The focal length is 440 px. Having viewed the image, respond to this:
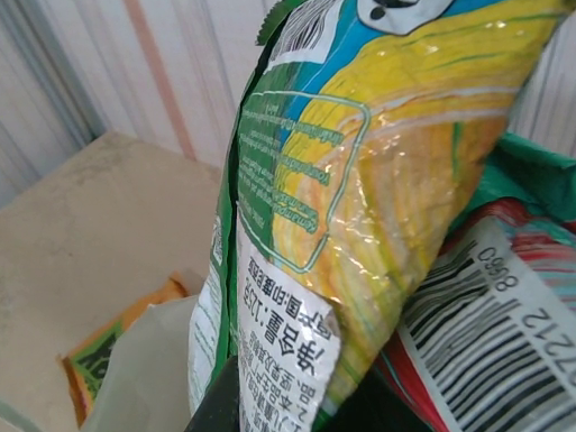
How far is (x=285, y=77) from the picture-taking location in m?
0.075

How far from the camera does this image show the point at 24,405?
46.3 cm

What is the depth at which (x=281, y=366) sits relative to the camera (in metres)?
0.062

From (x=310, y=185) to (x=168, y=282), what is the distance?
481mm

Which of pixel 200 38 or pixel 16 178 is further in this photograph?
pixel 16 178

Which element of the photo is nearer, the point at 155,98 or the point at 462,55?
the point at 462,55

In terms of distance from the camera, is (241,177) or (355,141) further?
(241,177)

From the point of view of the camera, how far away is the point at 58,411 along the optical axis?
45.1 centimetres

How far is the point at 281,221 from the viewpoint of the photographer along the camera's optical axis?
67 millimetres

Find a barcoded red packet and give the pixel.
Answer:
(511, 356)

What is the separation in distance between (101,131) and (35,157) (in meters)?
0.136

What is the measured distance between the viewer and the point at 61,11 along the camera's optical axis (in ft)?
2.265

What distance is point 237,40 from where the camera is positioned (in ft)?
1.661

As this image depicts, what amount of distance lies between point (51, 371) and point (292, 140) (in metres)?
0.537

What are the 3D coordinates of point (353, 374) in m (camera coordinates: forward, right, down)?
(0.057, 0.008, 0.021)

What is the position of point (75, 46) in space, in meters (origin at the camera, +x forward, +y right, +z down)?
(0.736, -0.361, -0.289)

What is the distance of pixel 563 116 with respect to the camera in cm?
35.4

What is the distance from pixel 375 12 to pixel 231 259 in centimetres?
6.2
